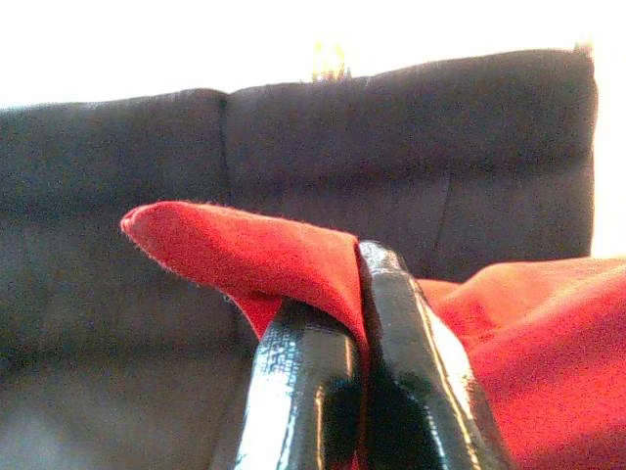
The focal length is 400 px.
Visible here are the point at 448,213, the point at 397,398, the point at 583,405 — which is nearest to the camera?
the point at 397,398

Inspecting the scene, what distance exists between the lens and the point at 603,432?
79 mm

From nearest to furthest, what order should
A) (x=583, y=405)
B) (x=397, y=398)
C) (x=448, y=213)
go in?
(x=397, y=398) < (x=583, y=405) < (x=448, y=213)

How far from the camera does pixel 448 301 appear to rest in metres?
0.111

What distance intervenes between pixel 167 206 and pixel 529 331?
78 mm

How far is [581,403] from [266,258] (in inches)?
2.78

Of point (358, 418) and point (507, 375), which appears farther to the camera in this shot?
point (507, 375)

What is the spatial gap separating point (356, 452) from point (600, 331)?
60 millimetres

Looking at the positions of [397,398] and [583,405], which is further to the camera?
[583,405]

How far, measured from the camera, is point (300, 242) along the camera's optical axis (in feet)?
0.225

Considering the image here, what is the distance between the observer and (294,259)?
65mm

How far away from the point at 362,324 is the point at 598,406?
0.056m

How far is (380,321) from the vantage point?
2.38 inches

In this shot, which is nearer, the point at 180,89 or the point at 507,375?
the point at 507,375

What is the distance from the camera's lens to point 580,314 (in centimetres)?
8.6

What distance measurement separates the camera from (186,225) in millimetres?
64

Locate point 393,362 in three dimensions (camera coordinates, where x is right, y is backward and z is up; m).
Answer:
(0.011, -0.055, -0.018)

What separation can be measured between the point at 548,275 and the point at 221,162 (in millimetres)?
578

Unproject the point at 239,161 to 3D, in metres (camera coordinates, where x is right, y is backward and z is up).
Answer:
(-0.123, -0.632, 0.116)

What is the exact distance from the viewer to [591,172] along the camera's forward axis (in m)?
0.647

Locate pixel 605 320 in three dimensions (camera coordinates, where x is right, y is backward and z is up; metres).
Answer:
(0.062, -0.085, -0.019)

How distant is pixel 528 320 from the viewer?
0.089 m

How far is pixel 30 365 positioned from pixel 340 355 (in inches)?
37.65
